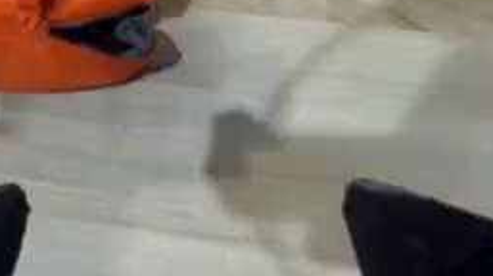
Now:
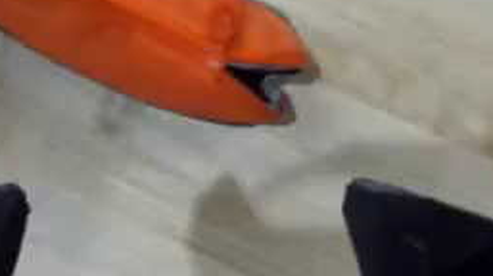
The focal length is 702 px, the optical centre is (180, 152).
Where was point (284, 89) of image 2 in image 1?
[157, 27]
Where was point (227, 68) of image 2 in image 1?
[53, 31]
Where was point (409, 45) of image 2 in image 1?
out of view
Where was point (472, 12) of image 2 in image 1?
out of view
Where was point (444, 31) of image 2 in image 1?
out of view
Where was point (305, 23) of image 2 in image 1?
out of view
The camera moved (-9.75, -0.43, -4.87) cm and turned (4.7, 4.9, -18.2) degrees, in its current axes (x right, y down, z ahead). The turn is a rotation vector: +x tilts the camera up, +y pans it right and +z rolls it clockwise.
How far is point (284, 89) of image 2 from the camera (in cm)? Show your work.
Match in image 1: (157, 27)
Lens distortion: small
With the camera's turn undone = (157, 27) rotated by (-4.7, -4.9, 18.2) degrees = (129, 74)
Shift in x = 129 - 284 = -155 px
Pixels from centre = 129 - 180 = -51 px
Depth = (focal length * move right - pixels from centre * move ahead) / shift = (702 * (-9.75) - (-51) * (-4.87)) / (-155) = (-6844.5 - 248.37) / (-155) = -7092.87 / (-155) = 45.8 cm
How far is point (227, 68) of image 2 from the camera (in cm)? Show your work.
Match in image 1: (53, 31)
Lens distortion: small
With the camera's turn undone = (53, 31) rotated by (-4.7, -4.9, 18.2) degrees = (29, 44)
Shift in x = 29 - 227 = -198 px
Pixels from centre = 29 - 180 = -151 px
Depth = (focal length * move right - pixels from centre * move ahead) / shift = (702 * (-9.75) - (-151) * (-4.87)) / (-198) = (-6844.5 - 735.37) / (-198) = -7579.87 / (-198) = 38.3 cm
